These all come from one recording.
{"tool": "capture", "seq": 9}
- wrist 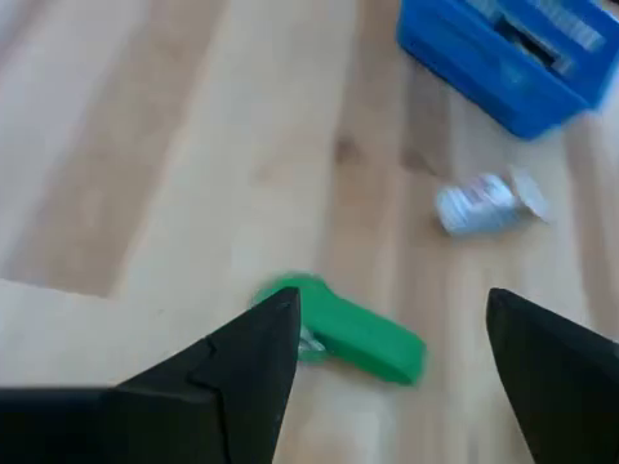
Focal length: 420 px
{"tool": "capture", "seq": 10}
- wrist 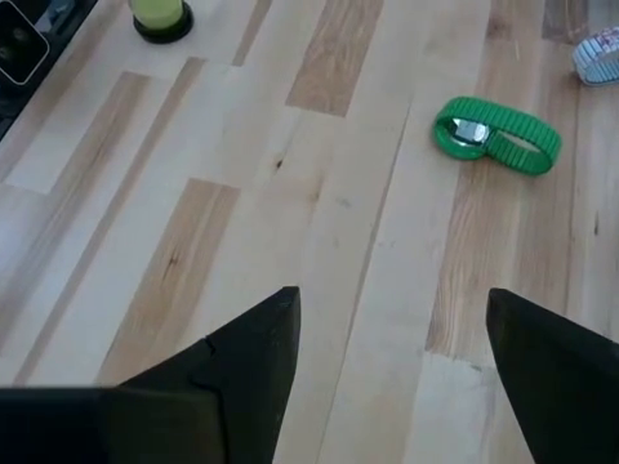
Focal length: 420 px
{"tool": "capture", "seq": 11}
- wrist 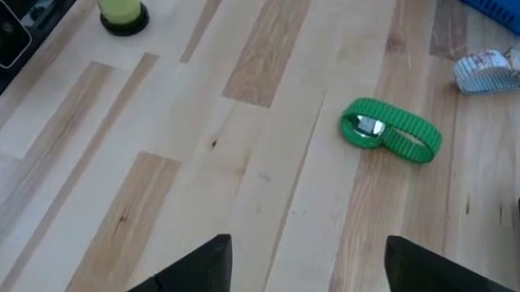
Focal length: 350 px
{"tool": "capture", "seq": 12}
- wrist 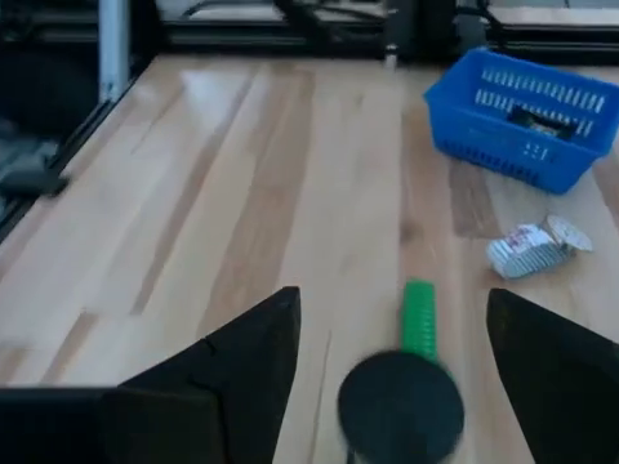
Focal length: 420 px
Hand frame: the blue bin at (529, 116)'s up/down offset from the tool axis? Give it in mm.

up by 19

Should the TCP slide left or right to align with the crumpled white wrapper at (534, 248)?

right

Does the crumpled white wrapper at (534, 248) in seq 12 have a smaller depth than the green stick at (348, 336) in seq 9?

No

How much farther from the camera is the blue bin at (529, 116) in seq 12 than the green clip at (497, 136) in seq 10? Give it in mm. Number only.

132

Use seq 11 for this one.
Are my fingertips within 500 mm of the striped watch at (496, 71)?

Yes

